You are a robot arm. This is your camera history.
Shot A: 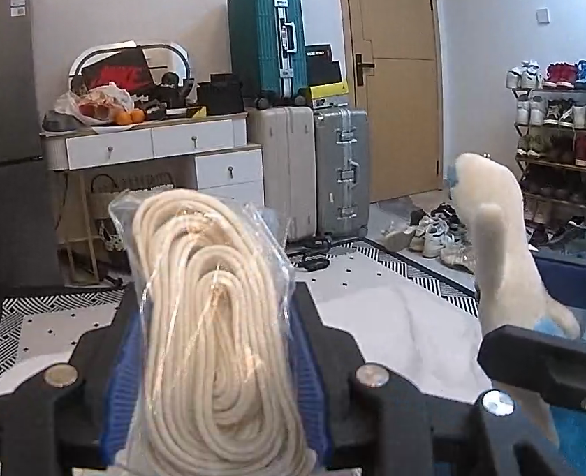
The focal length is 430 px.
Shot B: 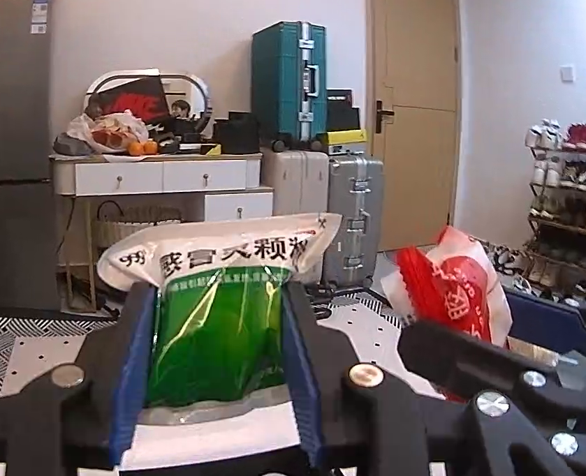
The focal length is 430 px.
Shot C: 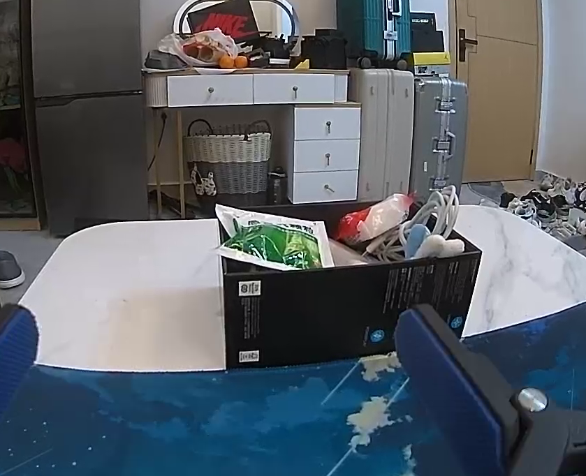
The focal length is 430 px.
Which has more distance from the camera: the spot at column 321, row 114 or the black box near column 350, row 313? spot at column 321, row 114
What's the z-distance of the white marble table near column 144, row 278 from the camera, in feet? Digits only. 1.2
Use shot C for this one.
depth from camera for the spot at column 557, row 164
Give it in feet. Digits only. 8.9
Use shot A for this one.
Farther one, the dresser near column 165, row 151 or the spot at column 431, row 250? spot at column 431, row 250
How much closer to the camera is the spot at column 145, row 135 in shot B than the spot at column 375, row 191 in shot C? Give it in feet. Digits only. 1.2
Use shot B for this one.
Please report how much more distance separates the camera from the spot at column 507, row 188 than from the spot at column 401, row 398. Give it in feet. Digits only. 8.8
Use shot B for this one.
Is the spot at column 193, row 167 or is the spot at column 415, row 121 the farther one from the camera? spot at column 415, row 121
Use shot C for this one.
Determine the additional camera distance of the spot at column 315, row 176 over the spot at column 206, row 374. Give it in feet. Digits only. 5.8
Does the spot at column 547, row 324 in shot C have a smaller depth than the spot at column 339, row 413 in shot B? no
